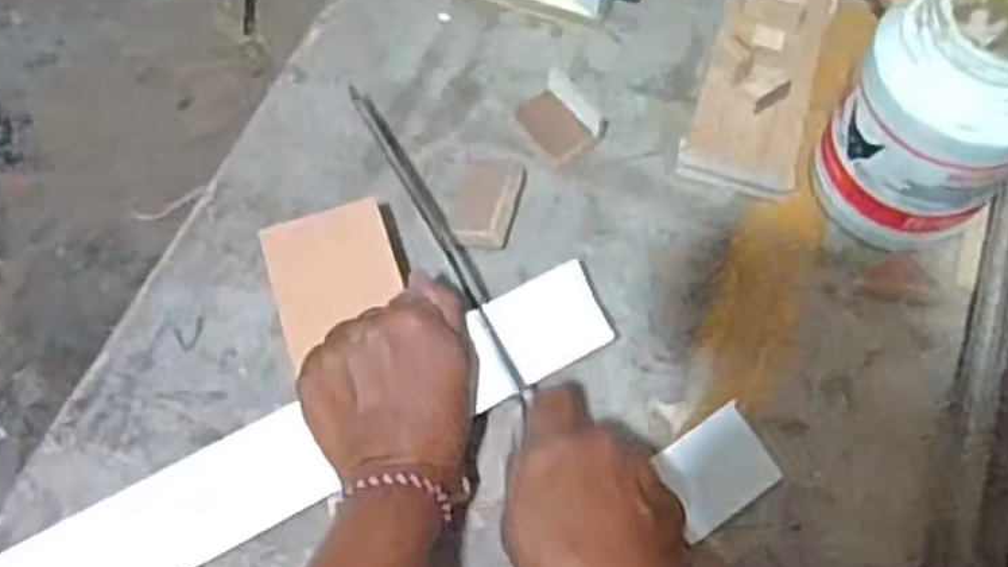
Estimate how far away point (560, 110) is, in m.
0.577
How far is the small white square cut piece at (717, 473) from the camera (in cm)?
49.8
